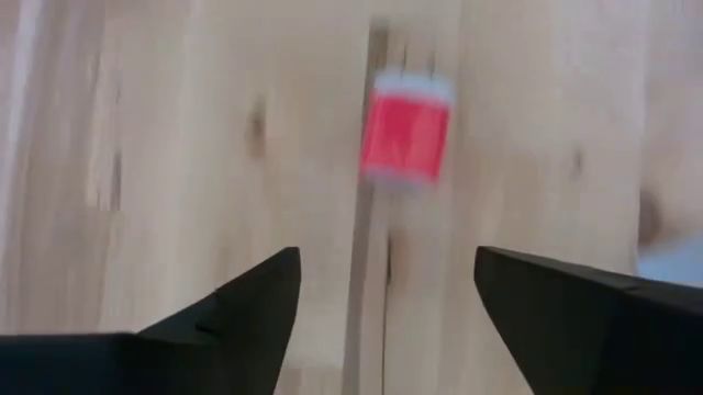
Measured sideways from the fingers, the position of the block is 10 millimetres to the right.
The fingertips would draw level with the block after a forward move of 40 millimetres.
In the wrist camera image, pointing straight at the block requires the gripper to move up.
